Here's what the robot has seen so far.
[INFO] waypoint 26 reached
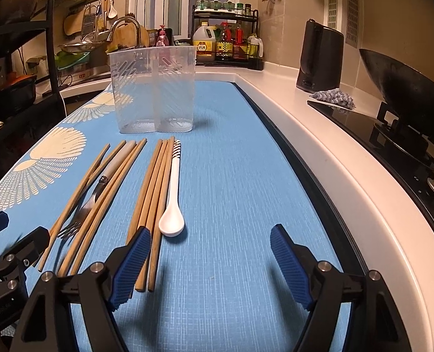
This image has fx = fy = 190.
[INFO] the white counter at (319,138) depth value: 22 centimetres
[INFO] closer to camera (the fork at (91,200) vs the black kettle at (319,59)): The fork
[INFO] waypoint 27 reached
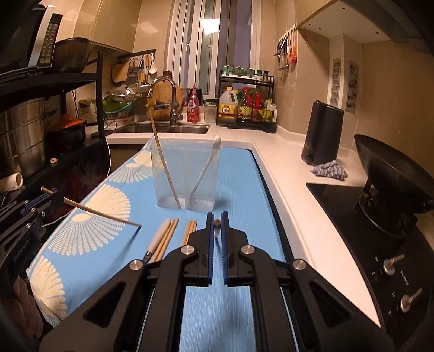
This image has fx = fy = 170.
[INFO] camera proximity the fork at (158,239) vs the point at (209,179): The fork at (158,239)
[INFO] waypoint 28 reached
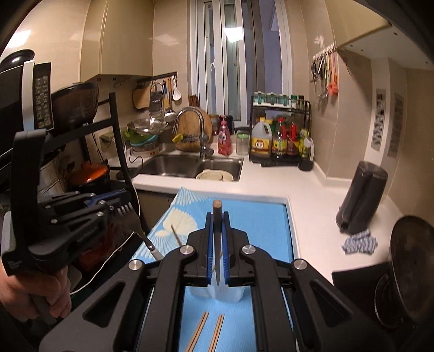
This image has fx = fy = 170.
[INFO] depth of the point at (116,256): 76 centimetres
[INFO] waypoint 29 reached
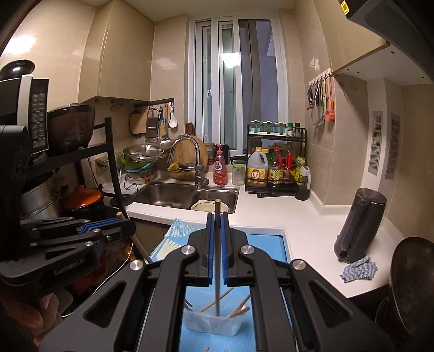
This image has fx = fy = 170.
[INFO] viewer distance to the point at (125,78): 84 centimetres
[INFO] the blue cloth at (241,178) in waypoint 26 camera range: 23 centimetres
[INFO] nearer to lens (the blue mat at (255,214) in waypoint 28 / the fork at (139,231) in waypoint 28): The fork
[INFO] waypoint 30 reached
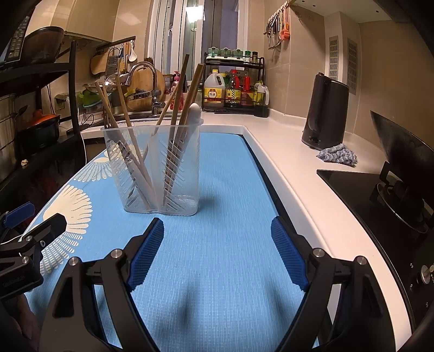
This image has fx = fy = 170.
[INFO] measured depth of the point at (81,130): 65 centimetres
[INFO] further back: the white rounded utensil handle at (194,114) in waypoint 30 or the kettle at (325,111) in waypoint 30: The kettle
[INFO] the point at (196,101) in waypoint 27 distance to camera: 114 centimetres
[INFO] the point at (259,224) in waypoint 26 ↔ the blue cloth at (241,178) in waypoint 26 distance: 7 centimetres
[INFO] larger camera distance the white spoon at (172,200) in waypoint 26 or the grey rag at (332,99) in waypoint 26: The grey rag
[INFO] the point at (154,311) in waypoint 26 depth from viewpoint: 10 centimetres
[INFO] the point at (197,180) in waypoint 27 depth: 36 centimetres
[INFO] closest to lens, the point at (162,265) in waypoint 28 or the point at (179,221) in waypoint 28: The point at (162,265) in waypoint 28
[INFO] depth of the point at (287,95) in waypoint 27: 83 centimetres
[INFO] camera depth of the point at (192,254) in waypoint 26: 15 centimetres
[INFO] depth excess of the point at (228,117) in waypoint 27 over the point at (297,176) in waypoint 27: 63 centimetres
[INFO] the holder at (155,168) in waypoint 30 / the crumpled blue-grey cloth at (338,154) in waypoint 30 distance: 46 centimetres
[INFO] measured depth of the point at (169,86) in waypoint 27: 110 centimetres
